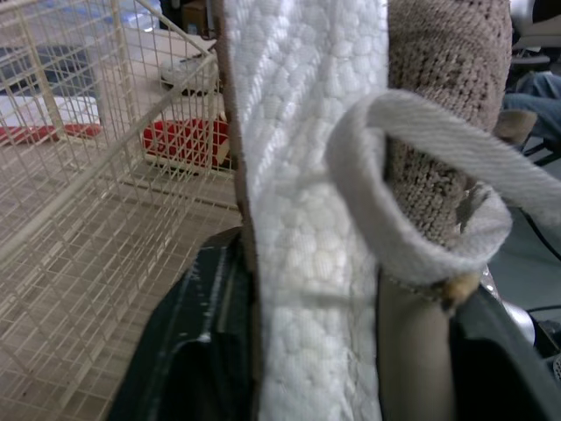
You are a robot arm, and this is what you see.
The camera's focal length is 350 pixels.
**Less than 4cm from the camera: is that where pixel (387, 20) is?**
No.

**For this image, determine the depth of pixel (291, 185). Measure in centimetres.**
6.6cm.

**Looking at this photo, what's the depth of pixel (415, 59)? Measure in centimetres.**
7.8cm.

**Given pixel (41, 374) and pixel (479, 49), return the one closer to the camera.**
Pixel (479, 49).

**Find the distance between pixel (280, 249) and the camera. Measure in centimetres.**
6.4cm.

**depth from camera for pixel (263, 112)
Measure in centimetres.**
6.9cm.

